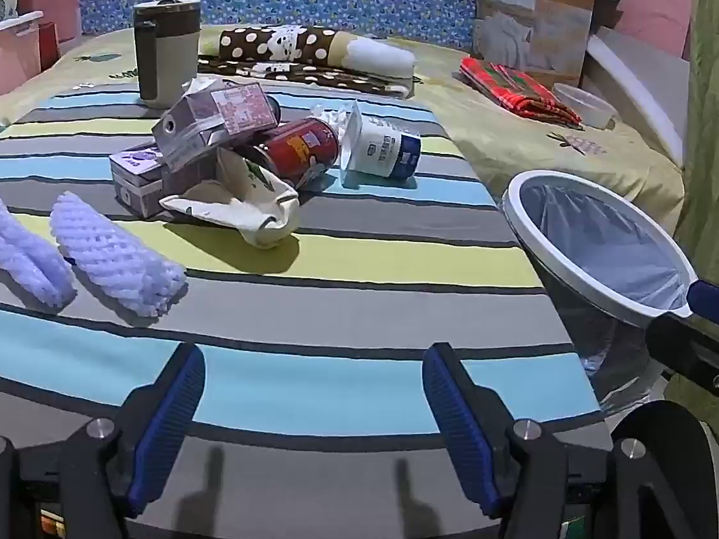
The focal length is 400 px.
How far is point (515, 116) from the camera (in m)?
0.839
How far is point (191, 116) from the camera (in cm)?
22.4
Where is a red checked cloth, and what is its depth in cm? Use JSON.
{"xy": [515, 91], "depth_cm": 88.3}
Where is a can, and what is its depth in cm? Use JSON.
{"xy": [297, 152], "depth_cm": 28.0}
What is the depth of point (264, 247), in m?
0.249
